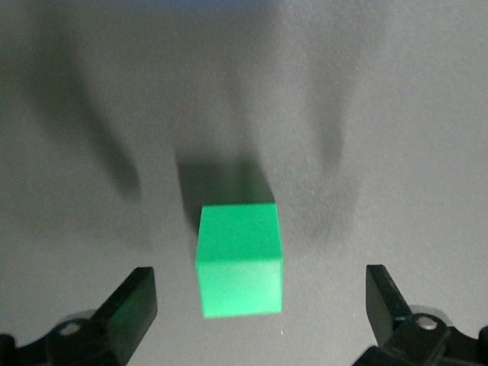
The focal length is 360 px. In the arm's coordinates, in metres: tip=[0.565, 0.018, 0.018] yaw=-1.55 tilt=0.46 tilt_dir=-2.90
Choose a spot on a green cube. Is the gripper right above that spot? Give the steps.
Green cube: at (239, 263)
Where the gripper would land: (261, 289)
Offset right in the image ≈ -0.007 m
Offset up in the image ≈ 0.031 m
Image right, in the arm's axes = (cos(yaw), sin(yaw)) = (cos(-1.55), sin(-1.55)) = (0.021, -1.000)
Image up, in the arm's axes = (-sin(yaw), cos(yaw)) = (1.000, 0.021)
Move = offset right * image right + offset up * image up = -0.007 * (0.021, -1.000) + 0.031 * (1.000, 0.021) = (0.031, 0.008) m
New position = tip + move = (0.565, 0.018) + (0.031, 0.008) = (0.596, 0.026) m
Length of the move = sqrt(0.031^2 + 0.008^2) = 0.032 m
Lined up (within 0.02 m)? 0.032 >= 0.02, so no
